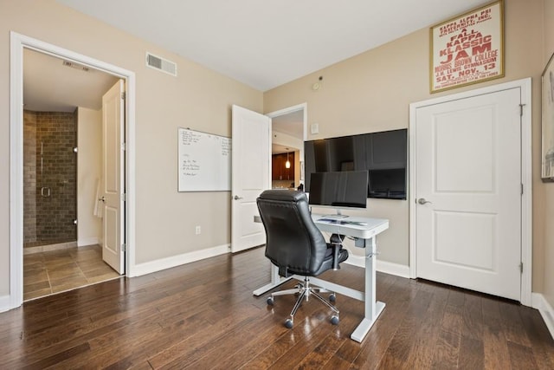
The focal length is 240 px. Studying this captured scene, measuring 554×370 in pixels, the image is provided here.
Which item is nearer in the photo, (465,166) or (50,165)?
(465,166)

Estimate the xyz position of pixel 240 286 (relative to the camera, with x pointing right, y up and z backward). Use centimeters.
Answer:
(-40, -110, -256)

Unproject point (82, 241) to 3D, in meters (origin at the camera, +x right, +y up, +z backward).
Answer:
(-3.57, -1.03, -4.34)

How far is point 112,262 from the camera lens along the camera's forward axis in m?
3.11

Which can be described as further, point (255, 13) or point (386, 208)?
point (386, 208)

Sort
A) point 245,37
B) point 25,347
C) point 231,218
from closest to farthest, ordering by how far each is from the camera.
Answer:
point 25,347 < point 245,37 < point 231,218

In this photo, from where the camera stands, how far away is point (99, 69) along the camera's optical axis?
8.54 ft

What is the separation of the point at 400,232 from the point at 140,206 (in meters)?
3.18

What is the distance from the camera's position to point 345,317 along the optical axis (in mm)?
1956

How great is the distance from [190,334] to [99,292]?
4.42 feet

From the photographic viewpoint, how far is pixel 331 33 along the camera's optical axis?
275 centimetres

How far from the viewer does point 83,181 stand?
4.42 m

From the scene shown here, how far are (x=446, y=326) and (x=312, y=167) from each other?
2.19 m

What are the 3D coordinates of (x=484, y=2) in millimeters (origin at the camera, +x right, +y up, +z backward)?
(2007, 1768, -2285)

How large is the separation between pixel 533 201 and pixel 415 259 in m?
1.17

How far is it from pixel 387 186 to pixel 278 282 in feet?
5.57

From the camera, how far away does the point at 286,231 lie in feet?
6.24

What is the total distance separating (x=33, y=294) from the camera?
2330mm

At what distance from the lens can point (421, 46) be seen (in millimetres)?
2684

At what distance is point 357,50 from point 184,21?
7.00 ft

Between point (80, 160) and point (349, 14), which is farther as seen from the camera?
point (80, 160)

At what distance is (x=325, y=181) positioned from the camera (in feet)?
8.58

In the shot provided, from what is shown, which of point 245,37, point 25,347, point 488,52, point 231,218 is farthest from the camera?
point 231,218
